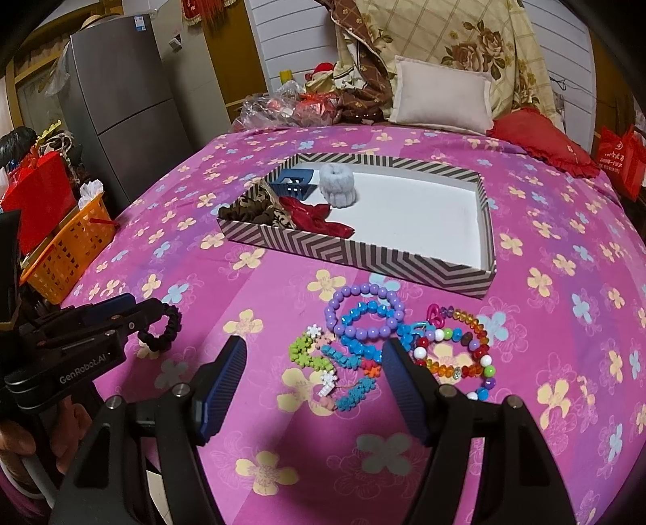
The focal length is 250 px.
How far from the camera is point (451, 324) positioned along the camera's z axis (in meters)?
0.187

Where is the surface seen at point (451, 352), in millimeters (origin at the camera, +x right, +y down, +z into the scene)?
(114, 62, 170)

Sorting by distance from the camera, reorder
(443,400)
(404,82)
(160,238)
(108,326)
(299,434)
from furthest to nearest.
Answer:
(404,82)
(160,238)
(299,434)
(108,326)
(443,400)

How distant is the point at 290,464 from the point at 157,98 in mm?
1643

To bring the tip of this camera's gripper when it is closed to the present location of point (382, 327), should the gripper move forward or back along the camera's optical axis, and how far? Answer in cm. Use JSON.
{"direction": "forward", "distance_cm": 5.6}

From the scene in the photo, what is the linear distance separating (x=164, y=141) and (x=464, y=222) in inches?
59.76

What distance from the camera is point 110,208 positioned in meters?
1.023

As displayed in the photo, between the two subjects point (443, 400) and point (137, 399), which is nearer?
point (443, 400)

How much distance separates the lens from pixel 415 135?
1.714 ft

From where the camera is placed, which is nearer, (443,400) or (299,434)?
(443,400)

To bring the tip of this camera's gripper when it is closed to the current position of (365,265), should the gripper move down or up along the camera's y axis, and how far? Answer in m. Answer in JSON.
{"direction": "up", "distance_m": 0.047}

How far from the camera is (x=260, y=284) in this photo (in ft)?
0.865

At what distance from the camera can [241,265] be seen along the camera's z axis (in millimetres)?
293

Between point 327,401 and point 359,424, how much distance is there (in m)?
0.029

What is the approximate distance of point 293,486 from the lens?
0.408 feet

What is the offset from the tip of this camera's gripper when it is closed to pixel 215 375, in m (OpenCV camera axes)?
(-0.038, 0.001, -0.046)

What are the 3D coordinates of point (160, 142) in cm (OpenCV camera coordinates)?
(-87.2, -77.0, 107.3)

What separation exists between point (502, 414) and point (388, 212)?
288 millimetres

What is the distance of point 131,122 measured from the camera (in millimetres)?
845

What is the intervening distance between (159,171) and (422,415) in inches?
61.04

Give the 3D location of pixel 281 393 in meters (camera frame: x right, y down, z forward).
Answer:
(-0.024, 0.092, 0.178)

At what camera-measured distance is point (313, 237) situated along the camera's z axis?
0.246 m

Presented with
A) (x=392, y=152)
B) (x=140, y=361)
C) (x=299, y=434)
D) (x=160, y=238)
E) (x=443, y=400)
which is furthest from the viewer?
(x=392, y=152)

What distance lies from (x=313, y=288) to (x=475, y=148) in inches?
20.58

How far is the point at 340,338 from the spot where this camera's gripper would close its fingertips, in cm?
7.7

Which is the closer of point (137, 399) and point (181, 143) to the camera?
point (137, 399)

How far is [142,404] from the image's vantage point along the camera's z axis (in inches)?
2.63
